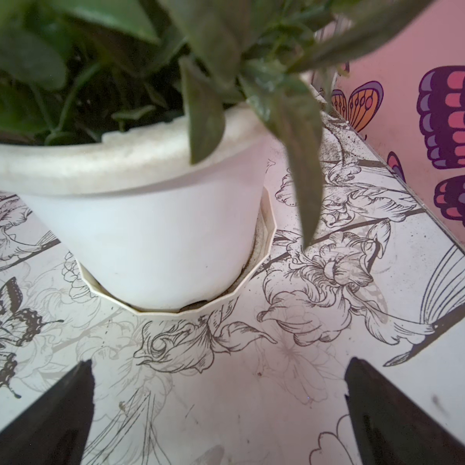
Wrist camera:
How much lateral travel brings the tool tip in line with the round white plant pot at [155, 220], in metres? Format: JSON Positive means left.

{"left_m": 0.025}

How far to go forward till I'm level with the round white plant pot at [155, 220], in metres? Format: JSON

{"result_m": 0.028}

